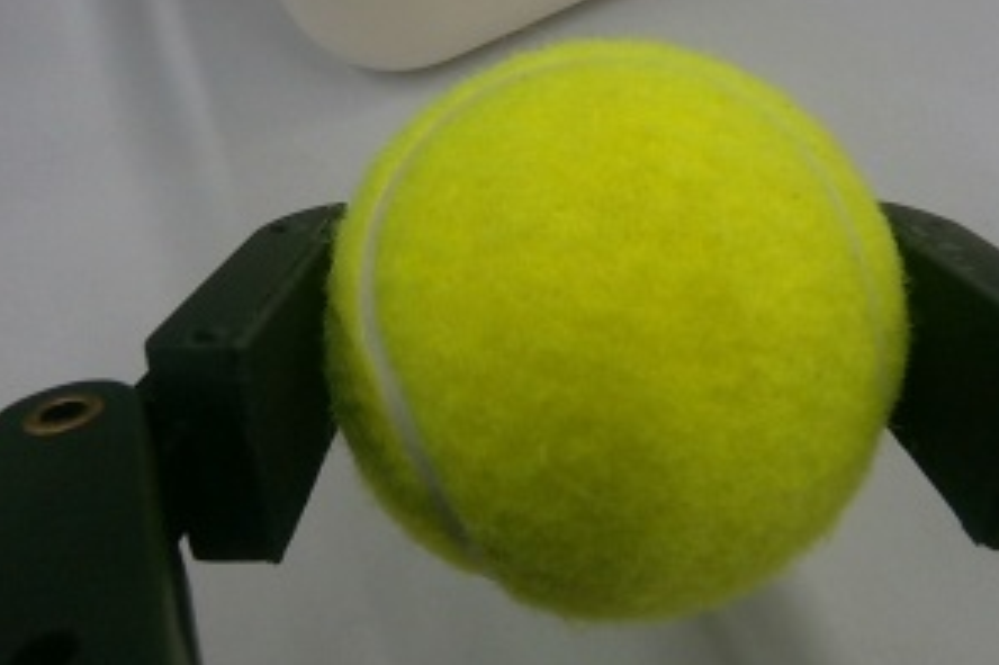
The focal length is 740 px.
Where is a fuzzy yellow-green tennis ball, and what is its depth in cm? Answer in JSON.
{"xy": [615, 318], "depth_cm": 7.1}
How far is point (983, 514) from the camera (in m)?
0.076
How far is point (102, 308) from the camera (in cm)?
18.2
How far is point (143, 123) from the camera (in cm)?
21.1
